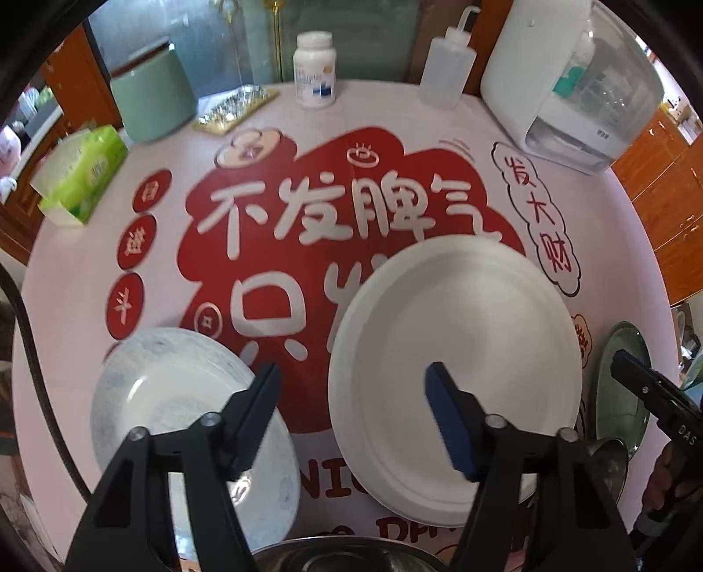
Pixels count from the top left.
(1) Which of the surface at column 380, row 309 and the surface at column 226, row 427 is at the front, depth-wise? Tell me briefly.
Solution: Going with the surface at column 226, row 427.
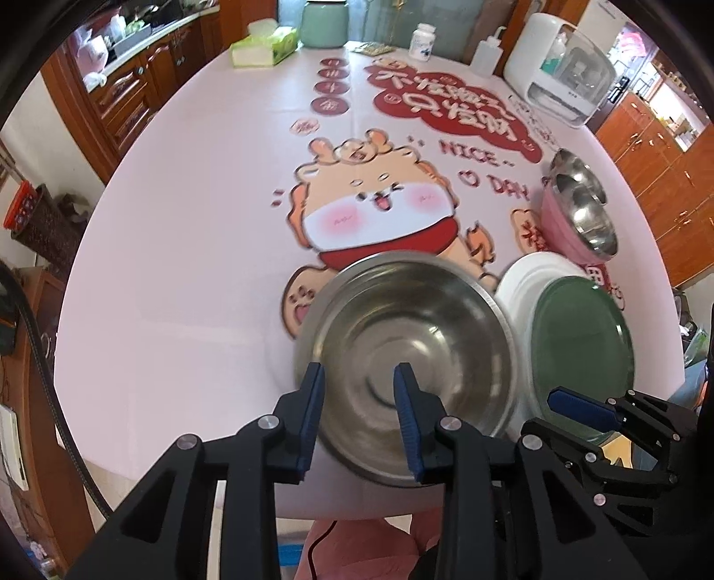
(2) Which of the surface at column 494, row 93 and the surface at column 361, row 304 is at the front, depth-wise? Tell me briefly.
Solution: Going with the surface at column 361, row 304.
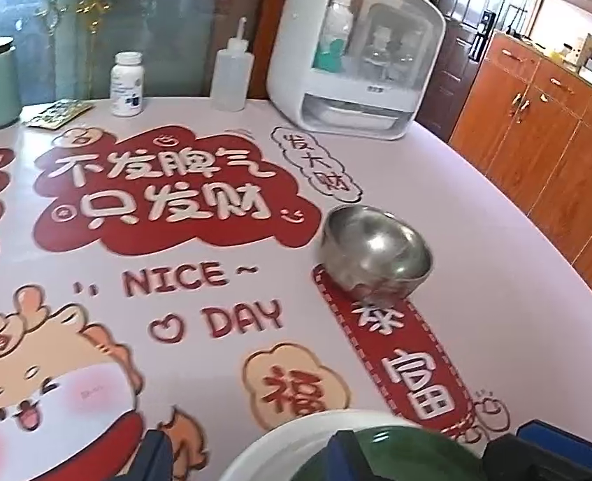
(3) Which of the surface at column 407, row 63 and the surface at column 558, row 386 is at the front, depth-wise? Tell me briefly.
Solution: Going with the surface at column 558, row 386.
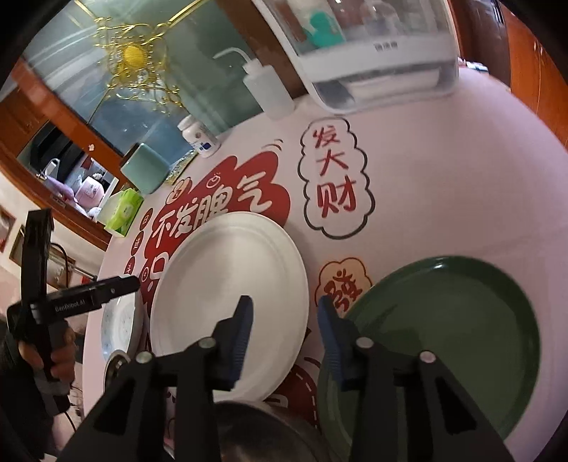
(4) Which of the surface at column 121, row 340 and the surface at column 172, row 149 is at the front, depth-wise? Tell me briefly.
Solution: Going with the surface at column 121, row 340.
